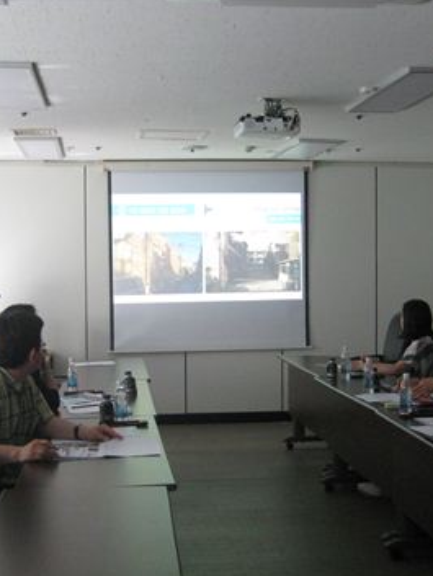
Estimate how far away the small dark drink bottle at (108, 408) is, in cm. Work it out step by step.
Edge pixels: (107, 394), (106, 425)
Actual span ≈ 13.6 cm
Span in pixels = √((107 − 106)² + (425 − 394)²) = 31 px
Focal length ≈ 800 px
Distance = focal length × actual span ÷ span in pixels = 800 × 13.6 ÷ 31 = 351.0 cm
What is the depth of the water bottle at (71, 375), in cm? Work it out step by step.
Edge pixels: (71, 358), (71, 390)
Actual span ≈ 18.7 cm
Span in pixels = 390 − 358 = 32 px
Distance = focal length × actual span ÷ span in pixels = 800 × 18.7 ÷ 32 = 467.5 cm
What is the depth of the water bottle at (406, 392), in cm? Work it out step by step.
Edge pixels: (406, 372), (406, 416)
Actual span ≈ 22.0 cm
Span in pixels = 416 − 372 = 44 px
Distance = focal length × actual span ÷ span in pixels = 800 × 22.0 ÷ 44 = 400.0 cm
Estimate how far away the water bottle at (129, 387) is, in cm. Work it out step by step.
Edge pixels: (124, 372), (134, 402)
Actual span ≈ 16.8 cm
Span in pixels = √((134 − 124)² + (402 − 372)²) = 32 px
Distance = focal length × actual span ÷ span in pixels = 800 × 16.8 ÷ 32 = 420.0 cm
